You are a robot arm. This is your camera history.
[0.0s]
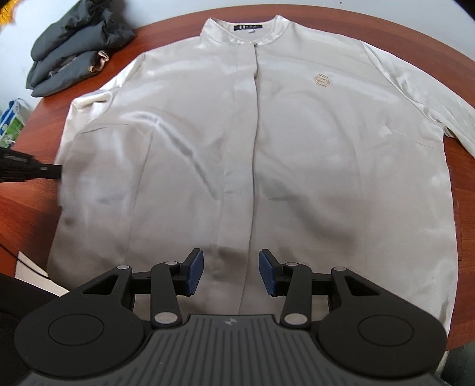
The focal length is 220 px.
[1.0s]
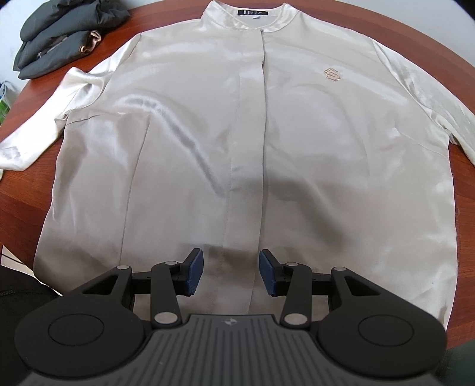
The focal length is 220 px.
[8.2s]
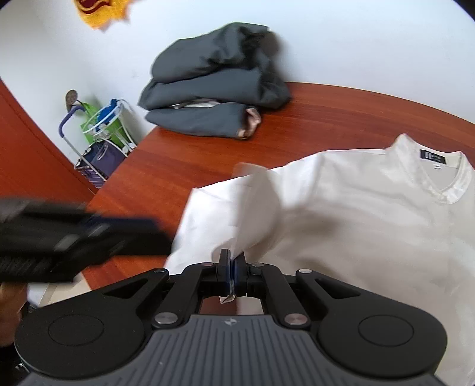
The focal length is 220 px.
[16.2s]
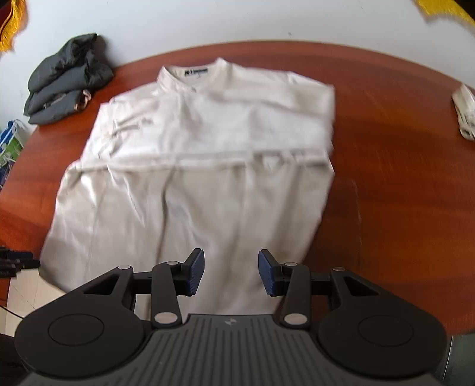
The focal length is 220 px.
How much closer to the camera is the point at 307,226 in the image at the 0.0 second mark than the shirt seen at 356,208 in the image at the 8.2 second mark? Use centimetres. 8.9 centimetres
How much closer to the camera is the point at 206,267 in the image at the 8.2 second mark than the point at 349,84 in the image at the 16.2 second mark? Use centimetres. 27.3 centimetres
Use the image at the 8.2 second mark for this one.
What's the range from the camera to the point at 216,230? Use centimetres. approximately 34.1 centimetres
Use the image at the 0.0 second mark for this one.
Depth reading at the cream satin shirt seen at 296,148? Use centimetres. approximately 21.6 centimetres
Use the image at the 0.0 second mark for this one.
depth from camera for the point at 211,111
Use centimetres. approximately 26.0 centimetres
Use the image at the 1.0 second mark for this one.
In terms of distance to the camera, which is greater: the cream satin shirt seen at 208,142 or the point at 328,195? the cream satin shirt seen at 208,142
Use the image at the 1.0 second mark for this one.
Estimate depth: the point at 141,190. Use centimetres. approximately 20.8 centimetres
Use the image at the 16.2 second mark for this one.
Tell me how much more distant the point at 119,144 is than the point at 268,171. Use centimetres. approximately 8.4 centimetres
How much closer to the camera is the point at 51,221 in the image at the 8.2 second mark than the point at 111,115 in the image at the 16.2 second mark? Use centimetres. 31.1 centimetres
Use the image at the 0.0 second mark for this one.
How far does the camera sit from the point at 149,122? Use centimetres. approximately 27.2 centimetres
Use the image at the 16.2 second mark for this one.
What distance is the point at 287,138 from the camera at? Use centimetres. approximately 29.6 centimetres
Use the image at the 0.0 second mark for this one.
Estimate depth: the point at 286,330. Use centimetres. approximately 4.9 centimetres
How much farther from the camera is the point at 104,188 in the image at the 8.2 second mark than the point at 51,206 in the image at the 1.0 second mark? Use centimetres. 36.0 centimetres
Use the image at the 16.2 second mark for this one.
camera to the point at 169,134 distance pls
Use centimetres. approximately 35.8 centimetres
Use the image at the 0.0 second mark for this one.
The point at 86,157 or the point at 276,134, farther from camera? the point at 86,157
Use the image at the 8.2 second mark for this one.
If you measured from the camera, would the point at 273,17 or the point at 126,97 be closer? the point at 273,17
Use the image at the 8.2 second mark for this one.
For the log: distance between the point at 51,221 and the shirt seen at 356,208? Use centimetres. approximately 34.0 centimetres
